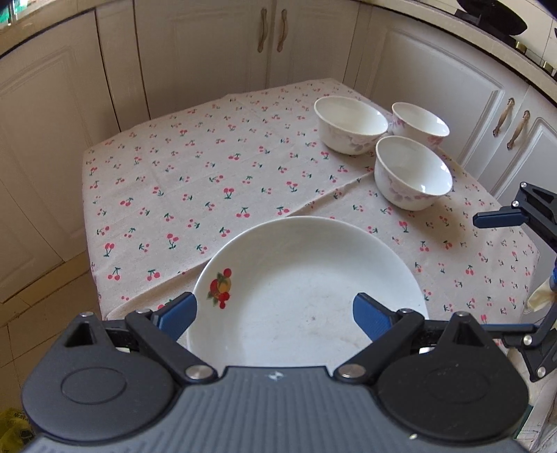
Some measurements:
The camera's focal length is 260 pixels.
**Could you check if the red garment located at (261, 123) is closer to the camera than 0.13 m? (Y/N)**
This image doesn't seem to have a red garment in it.

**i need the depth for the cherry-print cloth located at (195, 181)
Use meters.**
0.299 m or so.

